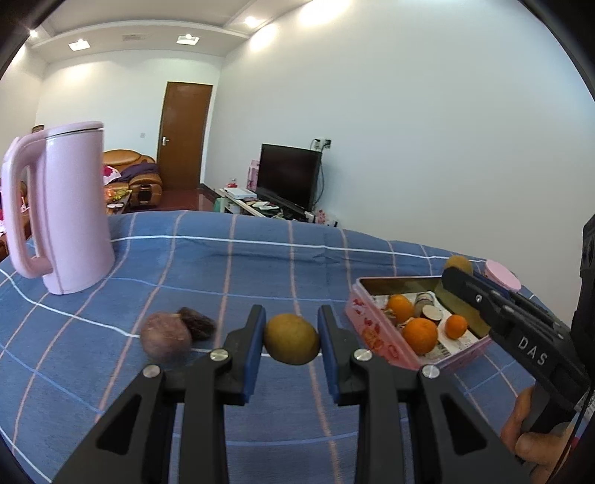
| deeper of the purplish round fruit at (166, 339) and the spot at (378, 197) | The spot at (378, 197) |
| more remote of the smaller orange at (457, 326) and the yellow-brown fruit at (291, 339) | The smaller orange |
| camera range to the big orange at (420, 335) | 8.4 inches |
| distance from camera to the checked blue cloth at (260, 268) | 12.5 inches |
| Distance (the checked blue cloth at (260, 268), the big orange at (420, 335)) | 8.9 inches |
